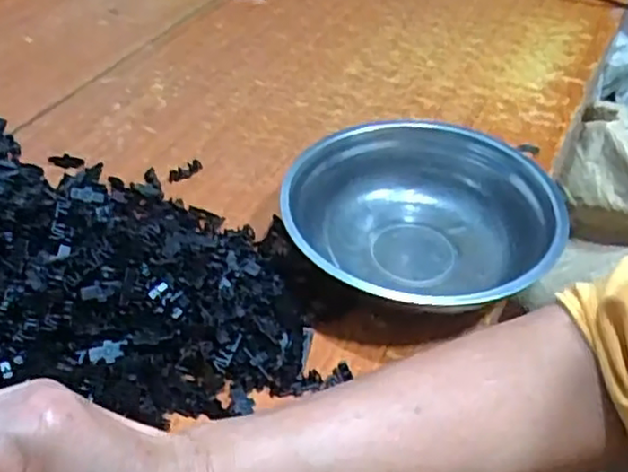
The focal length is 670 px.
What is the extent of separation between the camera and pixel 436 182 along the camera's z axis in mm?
588

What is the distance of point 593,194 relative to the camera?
0.803m

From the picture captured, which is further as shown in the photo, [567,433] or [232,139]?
[232,139]

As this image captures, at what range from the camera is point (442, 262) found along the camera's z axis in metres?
0.550

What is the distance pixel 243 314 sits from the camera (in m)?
0.482

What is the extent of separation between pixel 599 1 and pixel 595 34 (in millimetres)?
109

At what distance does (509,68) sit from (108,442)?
26.74 inches

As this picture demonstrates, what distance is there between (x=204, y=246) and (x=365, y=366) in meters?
0.148

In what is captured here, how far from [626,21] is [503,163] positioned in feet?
1.710

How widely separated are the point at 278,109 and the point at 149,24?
299mm

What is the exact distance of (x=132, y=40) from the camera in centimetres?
85.7

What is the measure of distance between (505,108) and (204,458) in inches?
21.72

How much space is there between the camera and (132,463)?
263 mm

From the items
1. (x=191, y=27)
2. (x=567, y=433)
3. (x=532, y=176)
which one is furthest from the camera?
(x=191, y=27)

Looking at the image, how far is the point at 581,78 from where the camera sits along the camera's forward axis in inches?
30.06

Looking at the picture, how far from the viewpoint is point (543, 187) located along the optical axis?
1.738 feet

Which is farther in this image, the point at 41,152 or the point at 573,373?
the point at 41,152

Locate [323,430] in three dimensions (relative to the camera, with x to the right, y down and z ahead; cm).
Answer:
(0.3, 8.4, 30.4)

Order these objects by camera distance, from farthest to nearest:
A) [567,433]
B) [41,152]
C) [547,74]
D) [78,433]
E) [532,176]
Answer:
[547,74] → [41,152] → [532,176] → [567,433] → [78,433]

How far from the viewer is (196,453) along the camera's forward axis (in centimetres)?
28.7

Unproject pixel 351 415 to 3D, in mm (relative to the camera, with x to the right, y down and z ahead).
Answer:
(16, 79, 310)

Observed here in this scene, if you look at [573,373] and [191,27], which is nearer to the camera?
[573,373]

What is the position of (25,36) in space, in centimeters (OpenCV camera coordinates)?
(-38.3, -26.4, 84.6)
